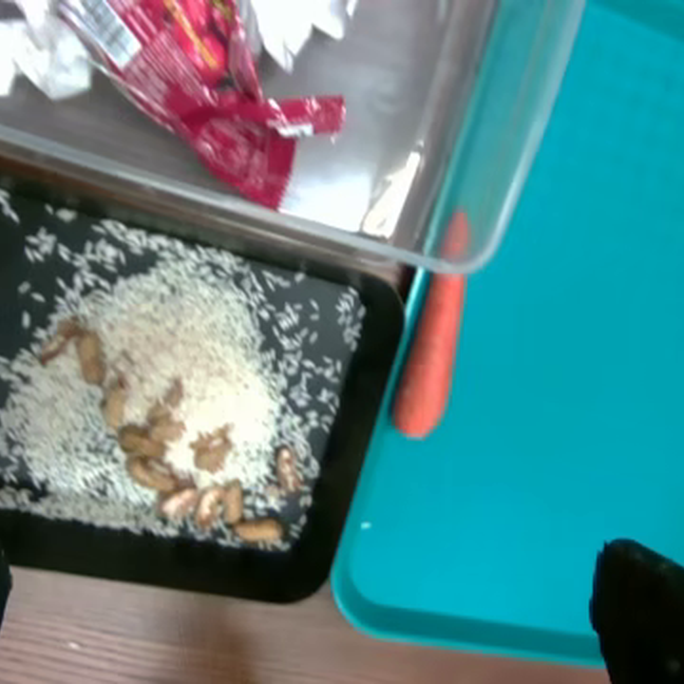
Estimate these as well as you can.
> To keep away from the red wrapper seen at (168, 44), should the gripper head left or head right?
right
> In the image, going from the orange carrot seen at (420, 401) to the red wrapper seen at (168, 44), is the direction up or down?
up
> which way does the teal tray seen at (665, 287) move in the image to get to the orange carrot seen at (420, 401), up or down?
down
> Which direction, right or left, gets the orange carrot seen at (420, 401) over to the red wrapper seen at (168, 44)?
left
